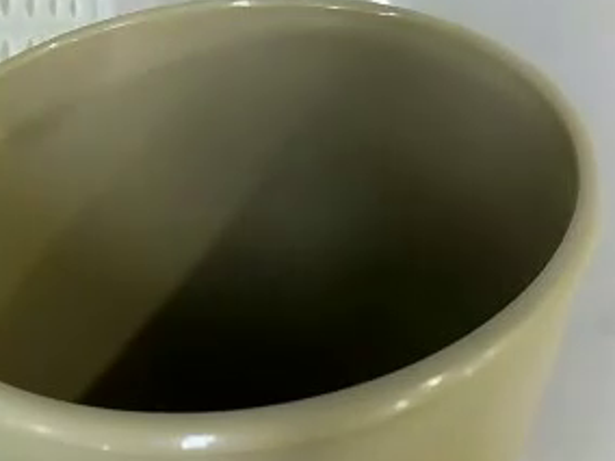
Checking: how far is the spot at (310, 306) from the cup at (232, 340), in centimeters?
1.6 centimeters

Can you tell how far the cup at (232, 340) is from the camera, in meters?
0.144 meters

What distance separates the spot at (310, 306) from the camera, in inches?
5.5 inches

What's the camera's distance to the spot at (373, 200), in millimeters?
126 millimeters

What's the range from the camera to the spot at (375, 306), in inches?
5.4 inches

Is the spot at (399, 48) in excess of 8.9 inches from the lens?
no

